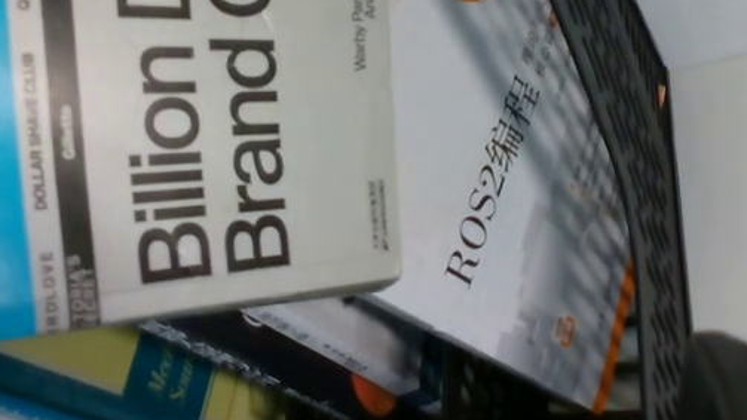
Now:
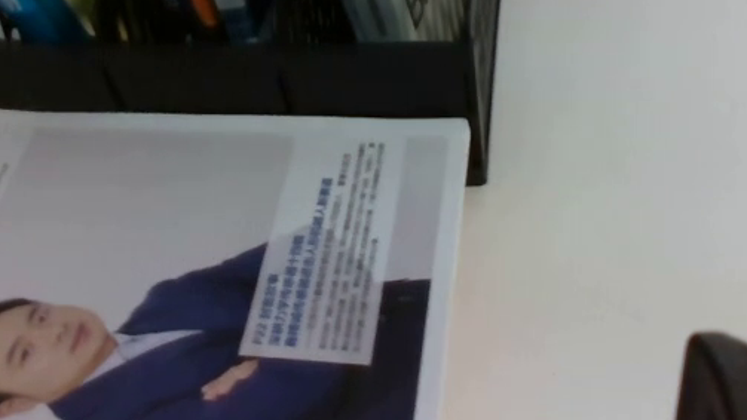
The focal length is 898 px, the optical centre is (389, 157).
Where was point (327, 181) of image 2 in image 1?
out of view
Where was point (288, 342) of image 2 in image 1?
out of view
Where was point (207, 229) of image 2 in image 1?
out of view
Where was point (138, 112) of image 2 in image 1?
out of view
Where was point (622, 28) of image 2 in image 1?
out of view
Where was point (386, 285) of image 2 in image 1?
out of view
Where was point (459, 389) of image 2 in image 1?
out of view
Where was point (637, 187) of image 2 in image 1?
out of view
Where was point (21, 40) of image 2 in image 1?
out of view
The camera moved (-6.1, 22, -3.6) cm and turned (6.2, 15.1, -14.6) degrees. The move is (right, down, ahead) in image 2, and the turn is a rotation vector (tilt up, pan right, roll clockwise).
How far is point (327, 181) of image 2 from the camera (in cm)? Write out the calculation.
In image 1: out of view, so can't triangulate
Depth by eye ≈ 38.5 cm
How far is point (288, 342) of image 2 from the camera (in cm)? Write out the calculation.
In image 1: out of view, so can't triangulate
Depth by eye ≈ 34.2 cm
